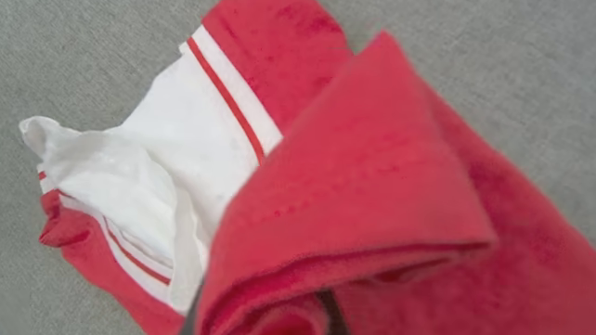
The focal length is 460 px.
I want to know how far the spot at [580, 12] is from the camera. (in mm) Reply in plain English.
The spot at [580, 12] lies at roughly 209 mm from the camera.
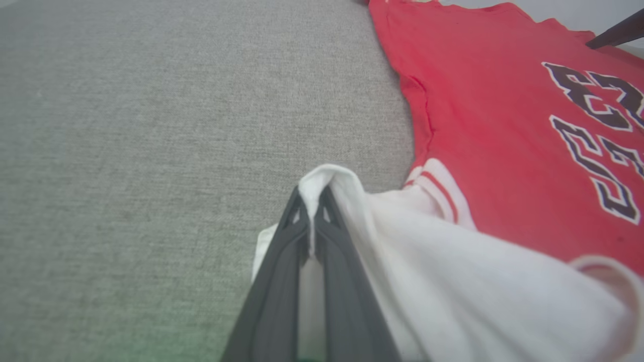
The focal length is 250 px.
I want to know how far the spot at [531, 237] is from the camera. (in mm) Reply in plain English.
The spot at [531, 237] lies at roughly 104 mm from the camera.
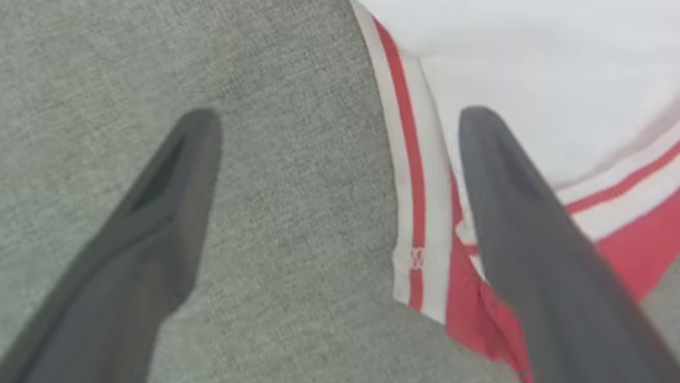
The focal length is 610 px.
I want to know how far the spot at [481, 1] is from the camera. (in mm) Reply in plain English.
The spot at [481, 1] lies at roughly 159 mm from the camera.
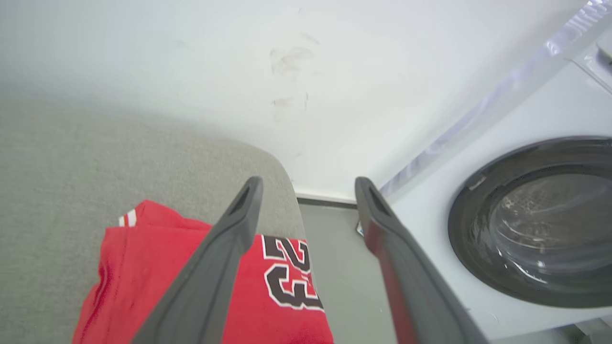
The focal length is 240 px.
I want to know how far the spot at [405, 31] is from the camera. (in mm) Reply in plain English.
The spot at [405, 31] lies at roughly 444 mm from the camera.
